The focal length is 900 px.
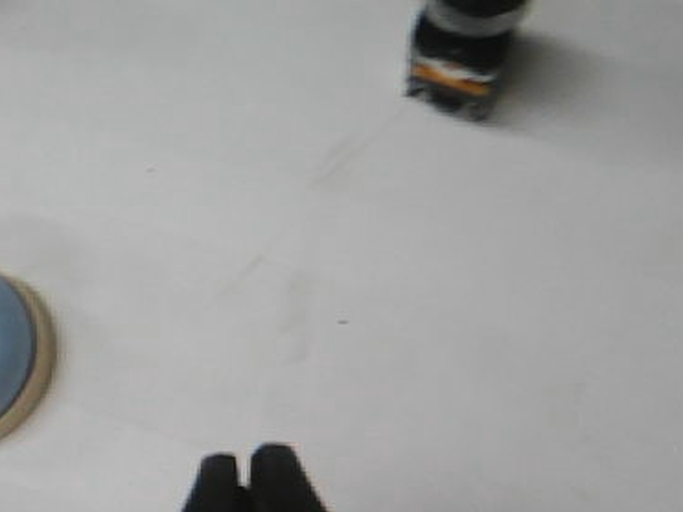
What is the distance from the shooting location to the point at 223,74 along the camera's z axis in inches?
12.99

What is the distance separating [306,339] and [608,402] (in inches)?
3.80

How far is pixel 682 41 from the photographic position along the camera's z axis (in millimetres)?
337

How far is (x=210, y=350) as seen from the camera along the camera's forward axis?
11.75 inches

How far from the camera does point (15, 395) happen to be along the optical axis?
275mm

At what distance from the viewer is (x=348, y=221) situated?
1.028 ft

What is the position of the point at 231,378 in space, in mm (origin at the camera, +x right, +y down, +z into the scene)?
(-36, 40, 296)

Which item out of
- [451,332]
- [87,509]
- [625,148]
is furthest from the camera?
[625,148]

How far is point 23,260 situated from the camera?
12.06 inches

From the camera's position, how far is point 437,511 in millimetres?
285

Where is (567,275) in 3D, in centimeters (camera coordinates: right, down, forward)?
(7.4, 0.6, 30.9)

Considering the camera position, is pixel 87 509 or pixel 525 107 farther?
pixel 525 107

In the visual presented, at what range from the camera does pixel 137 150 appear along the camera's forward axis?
1.050ft

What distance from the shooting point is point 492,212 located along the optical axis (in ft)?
1.035

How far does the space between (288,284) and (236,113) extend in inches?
2.64

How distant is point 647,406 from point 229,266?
0.140m

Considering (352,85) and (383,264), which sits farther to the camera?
(352,85)

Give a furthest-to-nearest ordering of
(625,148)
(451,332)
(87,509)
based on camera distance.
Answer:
(625,148), (451,332), (87,509)

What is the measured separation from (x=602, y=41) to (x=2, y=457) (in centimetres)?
25.1

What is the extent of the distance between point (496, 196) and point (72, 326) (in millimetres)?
151

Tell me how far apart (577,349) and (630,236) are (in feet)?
0.141

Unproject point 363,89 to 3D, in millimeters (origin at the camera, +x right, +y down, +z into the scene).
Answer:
(8, -60, 329)

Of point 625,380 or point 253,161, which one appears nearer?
point 625,380
